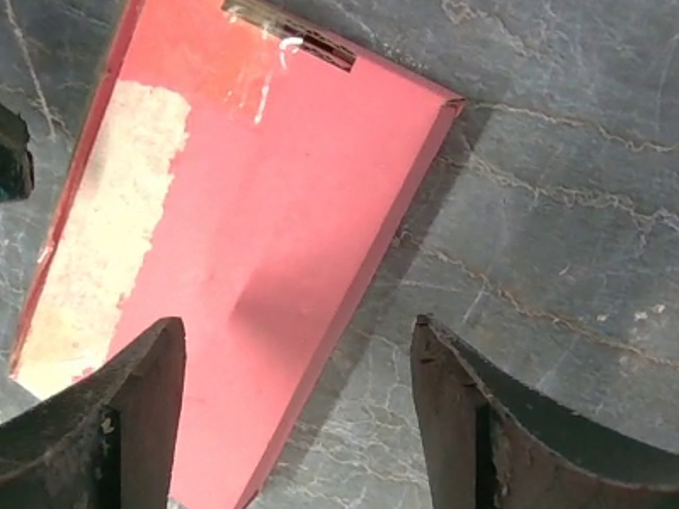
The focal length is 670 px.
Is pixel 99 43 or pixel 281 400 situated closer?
pixel 281 400

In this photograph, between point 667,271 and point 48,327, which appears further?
point 48,327

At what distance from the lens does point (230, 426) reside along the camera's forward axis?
0.17 m

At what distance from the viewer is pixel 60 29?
0.20 metres

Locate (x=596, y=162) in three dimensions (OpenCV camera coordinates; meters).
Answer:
(0.060, -0.022, 0.159)

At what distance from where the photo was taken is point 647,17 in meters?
0.15

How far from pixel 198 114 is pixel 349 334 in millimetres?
72

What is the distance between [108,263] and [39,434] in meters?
0.10

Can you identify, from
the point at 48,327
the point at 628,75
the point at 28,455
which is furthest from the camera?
the point at 48,327

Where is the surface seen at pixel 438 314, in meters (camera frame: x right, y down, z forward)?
(0.026, 0.016, 0.176)

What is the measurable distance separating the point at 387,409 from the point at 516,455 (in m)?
0.11

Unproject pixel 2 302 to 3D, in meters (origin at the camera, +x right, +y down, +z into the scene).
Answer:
(-0.116, 0.016, 0.223)

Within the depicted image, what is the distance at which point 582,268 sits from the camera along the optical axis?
163 millimetres

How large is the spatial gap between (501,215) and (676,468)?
4.04 inches

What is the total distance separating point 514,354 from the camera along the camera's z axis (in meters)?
0.17

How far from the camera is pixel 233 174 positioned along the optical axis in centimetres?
15.9

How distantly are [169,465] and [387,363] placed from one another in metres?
0.07

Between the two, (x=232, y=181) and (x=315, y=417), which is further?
(x=315, y=417)

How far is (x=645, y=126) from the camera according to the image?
0.506 ft

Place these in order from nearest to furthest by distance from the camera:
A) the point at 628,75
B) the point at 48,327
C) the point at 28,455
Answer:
the point at 28,455, the point at 628,75, the point at 48,327

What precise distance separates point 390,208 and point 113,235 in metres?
0.07

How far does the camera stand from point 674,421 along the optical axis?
0.16 m

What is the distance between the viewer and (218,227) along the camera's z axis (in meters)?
0.16
